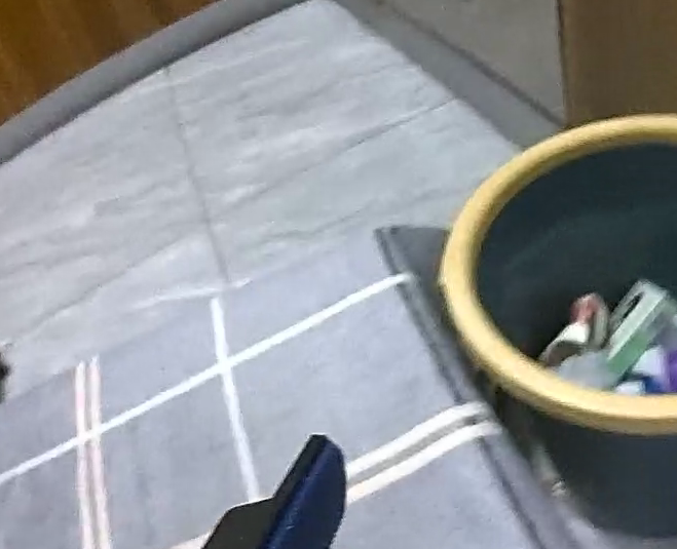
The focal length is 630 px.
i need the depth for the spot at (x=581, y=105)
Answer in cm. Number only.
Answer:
61.8
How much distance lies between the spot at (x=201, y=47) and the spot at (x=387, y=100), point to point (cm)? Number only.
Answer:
70.2
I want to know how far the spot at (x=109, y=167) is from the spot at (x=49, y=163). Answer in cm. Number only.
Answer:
26.5
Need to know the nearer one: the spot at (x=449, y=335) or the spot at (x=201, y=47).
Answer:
spot at (x=449, y=335)
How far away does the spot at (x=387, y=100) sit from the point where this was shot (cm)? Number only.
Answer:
105.9
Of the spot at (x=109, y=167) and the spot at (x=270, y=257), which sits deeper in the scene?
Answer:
spot at (x=109, y=167)
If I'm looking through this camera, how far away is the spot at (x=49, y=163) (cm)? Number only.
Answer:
138.1
